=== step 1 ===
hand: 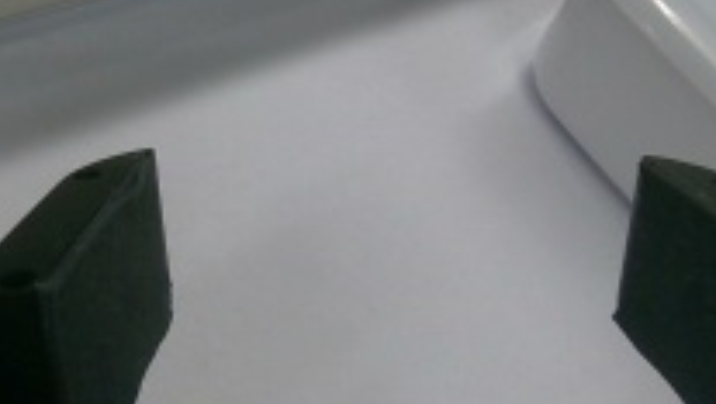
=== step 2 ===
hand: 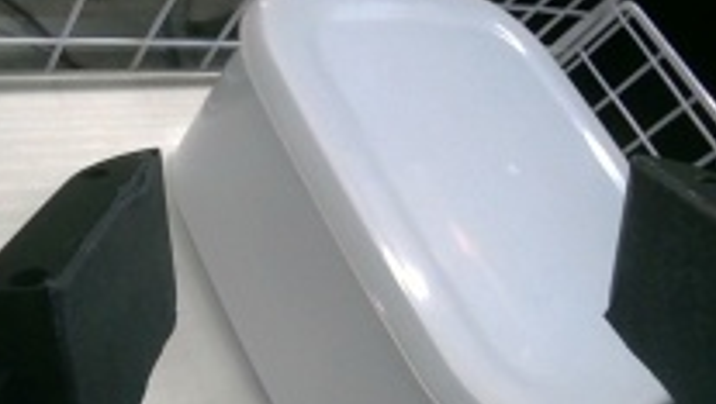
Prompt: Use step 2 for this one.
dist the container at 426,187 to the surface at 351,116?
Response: 47 mm

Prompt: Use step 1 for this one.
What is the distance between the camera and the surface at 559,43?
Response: 245 mm

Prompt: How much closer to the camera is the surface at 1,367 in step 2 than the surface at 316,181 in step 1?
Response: 150 mm

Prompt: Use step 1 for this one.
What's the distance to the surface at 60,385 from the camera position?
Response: 75 mm

